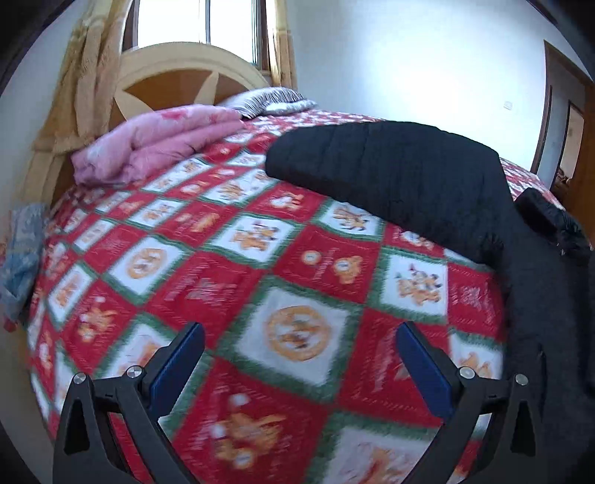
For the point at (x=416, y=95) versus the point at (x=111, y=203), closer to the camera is the point at (x=111, y=203).
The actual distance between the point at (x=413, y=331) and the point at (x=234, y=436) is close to 12.4 centimeters.
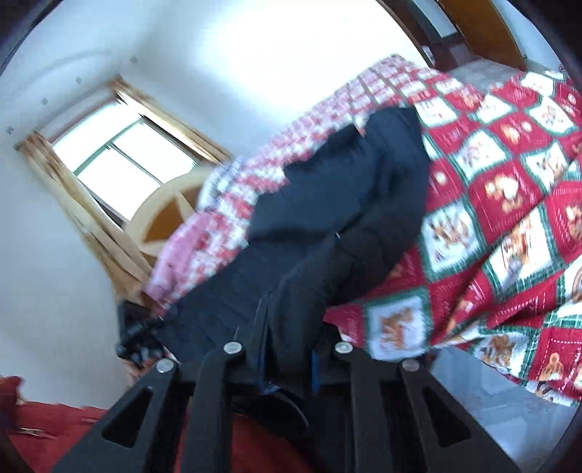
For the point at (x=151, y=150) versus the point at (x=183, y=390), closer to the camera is the point at (x=183, y=390).
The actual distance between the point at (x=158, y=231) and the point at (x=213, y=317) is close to 158.9 centimeters.
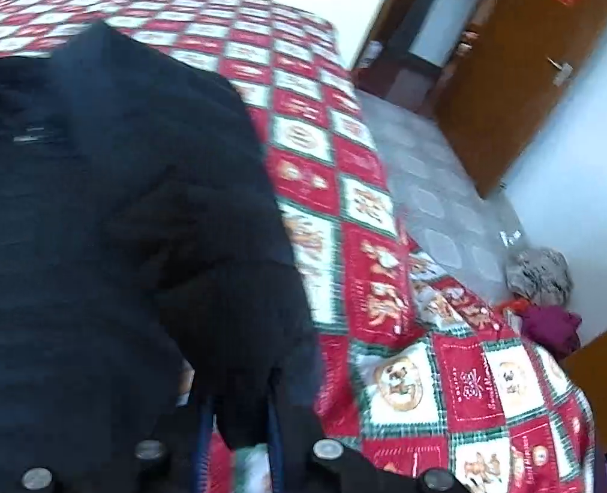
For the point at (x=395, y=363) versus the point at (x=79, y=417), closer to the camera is the point at (x=79, y=417).
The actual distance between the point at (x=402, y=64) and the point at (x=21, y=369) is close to 395.3 centimeters.
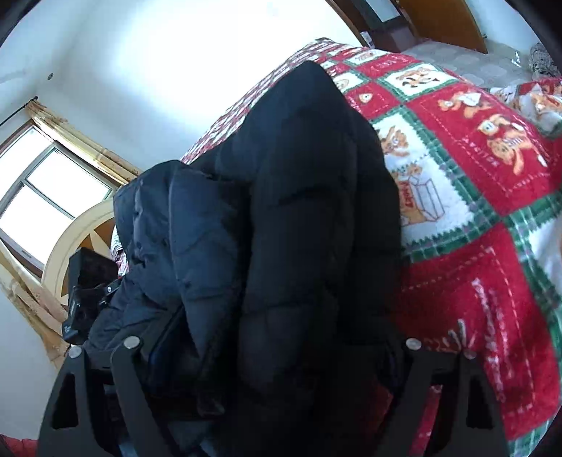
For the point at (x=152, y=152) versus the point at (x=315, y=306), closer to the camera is the point at (x=315, y=306).
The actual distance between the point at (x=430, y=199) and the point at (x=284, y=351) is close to 11.4 centimeters.
